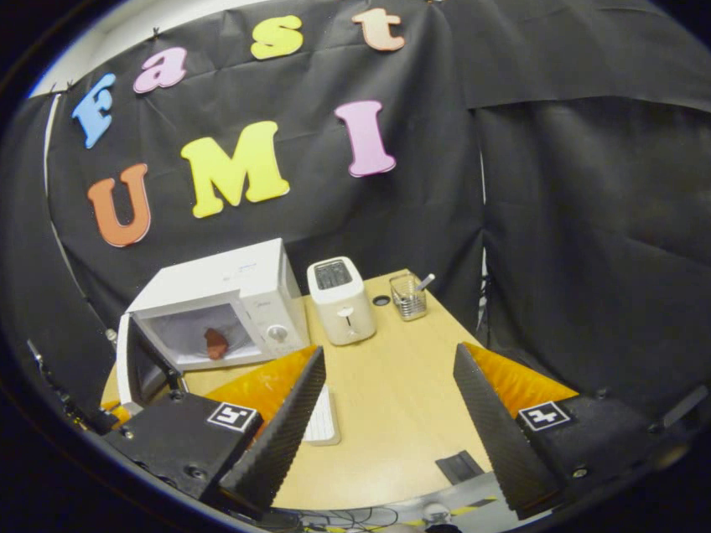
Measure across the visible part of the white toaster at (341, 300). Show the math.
Physical span ≈ 12.0 cm
Edge pixels: (315, 308), (365, 294)
Span in pixels = √((365 - 315)² + (308 - 294)²) = 52 px
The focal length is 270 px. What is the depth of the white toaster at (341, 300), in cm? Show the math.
Depth = focal length × physical span / span in pixels = 270 × 12.0 / 52 = 62.3 cm
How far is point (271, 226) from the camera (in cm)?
88.7
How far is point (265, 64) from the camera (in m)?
0.69
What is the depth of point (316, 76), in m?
0.77
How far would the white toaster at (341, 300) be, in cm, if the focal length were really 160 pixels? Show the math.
Depth = focal length × physical span / span in pixels = 160 × 12.0 / 52 = 36.9 cm
